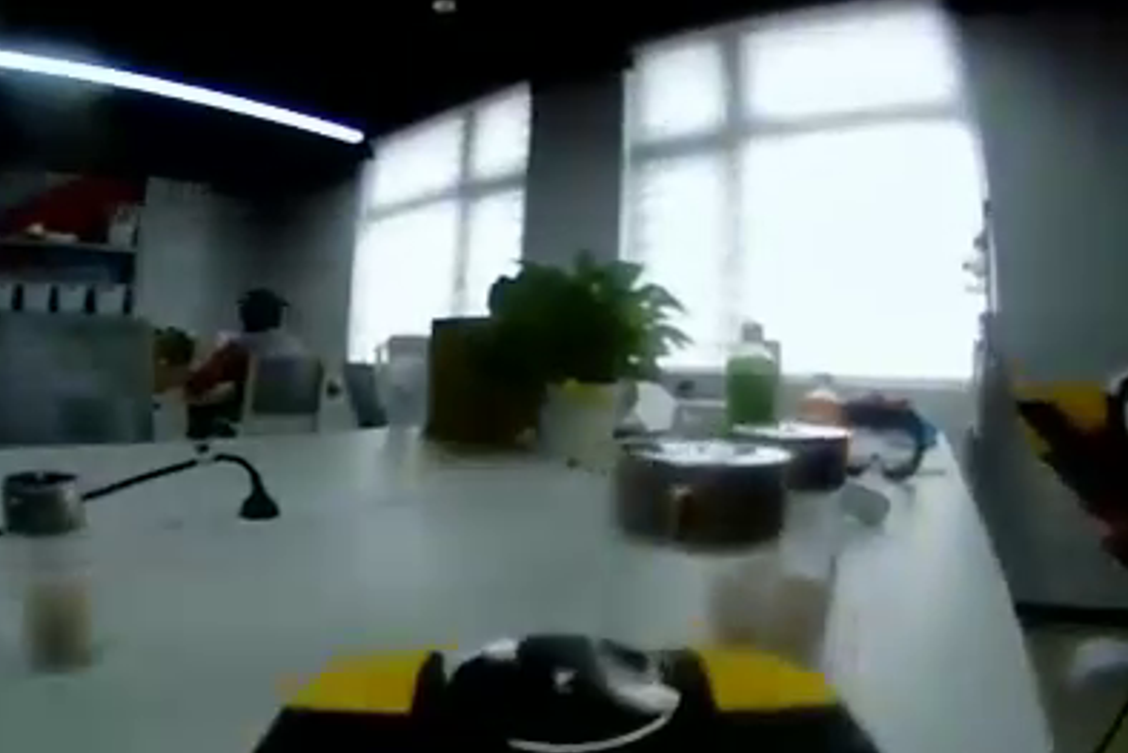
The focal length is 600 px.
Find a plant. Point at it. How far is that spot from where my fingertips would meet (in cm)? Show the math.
Where the fingertips would meet: pixel (553, 620), depth ≈ 12.4 cm
Plant: pixel (591, 324), depth ≈ 102.1 cm
Forward = object depth − fingertip depth = 102.1 − 12.4 = 89.7 cm
Right of the fingertips ≈ 4.7 cm
Down from the fingertips ≈ -16.2 cm
Total distance = √(forward² + right² + down²) = √(89.7² + 4.7² + (-16.2)²) = 91.3 cm
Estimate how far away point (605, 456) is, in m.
0.97
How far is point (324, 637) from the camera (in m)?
0.28
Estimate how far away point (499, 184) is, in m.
3.49
